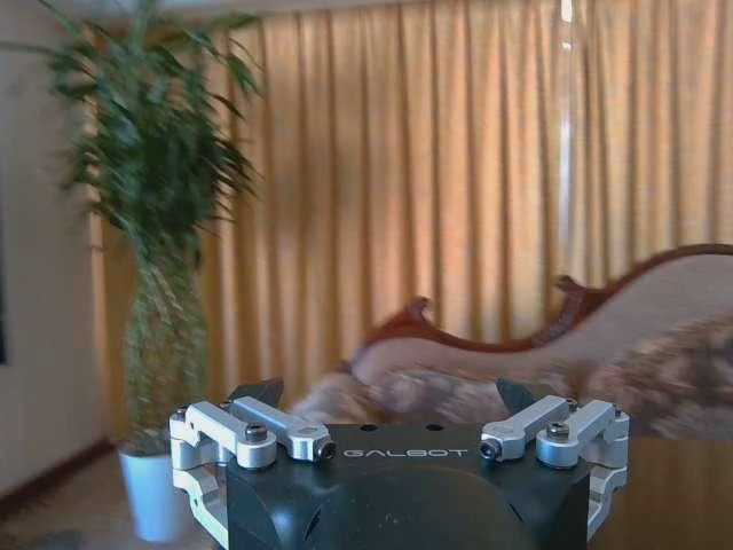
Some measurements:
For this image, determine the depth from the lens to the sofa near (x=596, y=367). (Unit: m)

1.57 m

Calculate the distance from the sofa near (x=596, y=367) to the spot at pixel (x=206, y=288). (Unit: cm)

190 cm

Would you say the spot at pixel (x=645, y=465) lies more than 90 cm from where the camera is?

Nope

